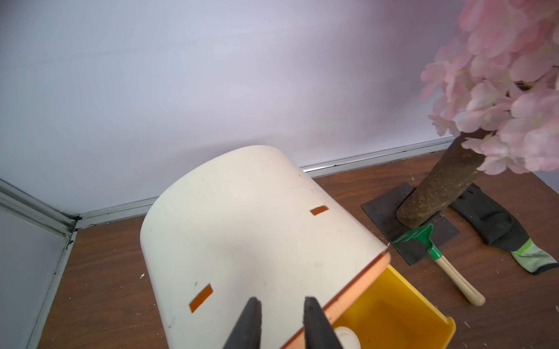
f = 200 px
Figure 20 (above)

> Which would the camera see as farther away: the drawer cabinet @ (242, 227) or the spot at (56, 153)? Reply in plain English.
That's the spot at (56, 153).
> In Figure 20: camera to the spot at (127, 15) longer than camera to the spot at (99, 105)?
No.
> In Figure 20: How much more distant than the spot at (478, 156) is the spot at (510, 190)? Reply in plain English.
22.2 cm more distance.
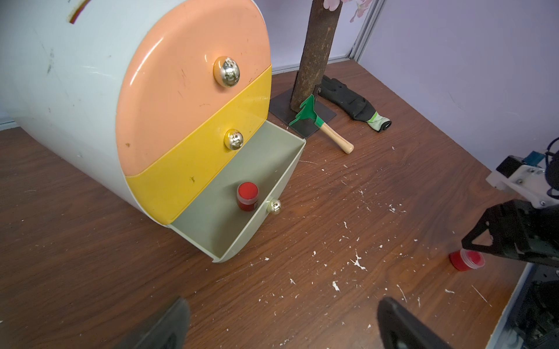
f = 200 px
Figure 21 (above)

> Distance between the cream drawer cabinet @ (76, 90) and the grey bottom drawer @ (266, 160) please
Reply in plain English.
Just about 23.5 cm.
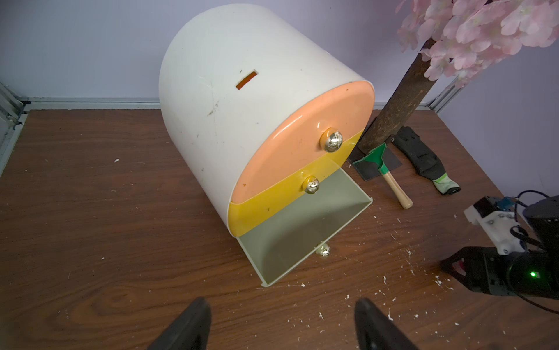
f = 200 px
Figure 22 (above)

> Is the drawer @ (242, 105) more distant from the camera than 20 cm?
No.
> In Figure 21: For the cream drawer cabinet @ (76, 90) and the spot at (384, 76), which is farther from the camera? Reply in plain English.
The spot at (384, 76) is further away.
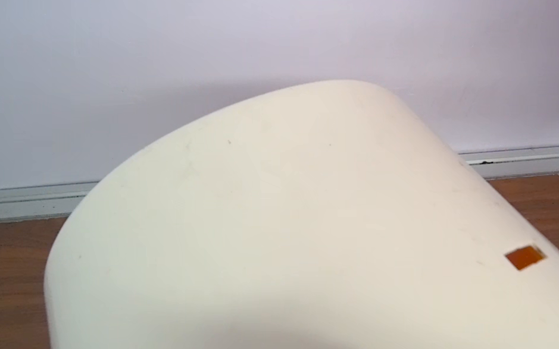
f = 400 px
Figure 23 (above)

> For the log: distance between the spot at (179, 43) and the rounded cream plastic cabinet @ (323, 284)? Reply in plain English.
That's roughly 27.7 cm.
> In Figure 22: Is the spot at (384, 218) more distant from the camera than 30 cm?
Yes.
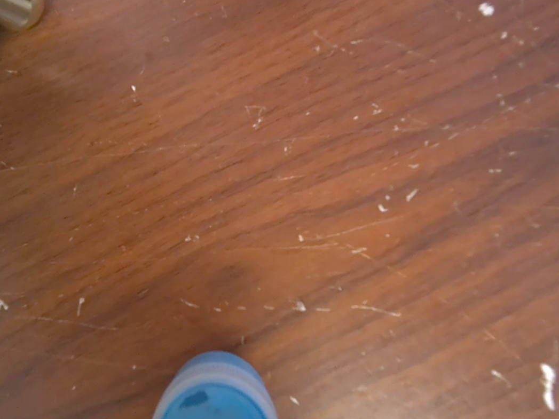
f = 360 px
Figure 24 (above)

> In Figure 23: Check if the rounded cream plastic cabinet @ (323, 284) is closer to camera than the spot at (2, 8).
Yes.
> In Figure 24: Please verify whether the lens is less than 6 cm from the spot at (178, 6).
No.
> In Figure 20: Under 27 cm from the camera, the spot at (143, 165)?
No.
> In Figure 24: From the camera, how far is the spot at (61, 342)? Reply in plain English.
The camera is 10.9 cm from the spot at (61, 342).
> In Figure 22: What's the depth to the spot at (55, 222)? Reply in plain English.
The depth is 30.7 cm.
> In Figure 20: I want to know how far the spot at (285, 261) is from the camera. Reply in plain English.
Close to 14.1 cm.
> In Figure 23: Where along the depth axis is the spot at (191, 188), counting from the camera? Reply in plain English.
16.0 cm.
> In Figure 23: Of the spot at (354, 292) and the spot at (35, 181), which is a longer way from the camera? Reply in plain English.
The spot at (35, 181) lies farther out.
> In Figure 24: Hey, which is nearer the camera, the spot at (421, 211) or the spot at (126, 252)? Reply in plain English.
It looks like the spot at (126, 252) is nearer.
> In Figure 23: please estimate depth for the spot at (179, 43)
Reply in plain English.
Its depth is about 34.8 cm.
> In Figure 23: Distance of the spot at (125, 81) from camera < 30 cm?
No.
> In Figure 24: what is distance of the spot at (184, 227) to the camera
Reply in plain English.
I'd estimate 12.3 cm.
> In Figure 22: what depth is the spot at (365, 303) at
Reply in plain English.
8.6 cm from the camera.
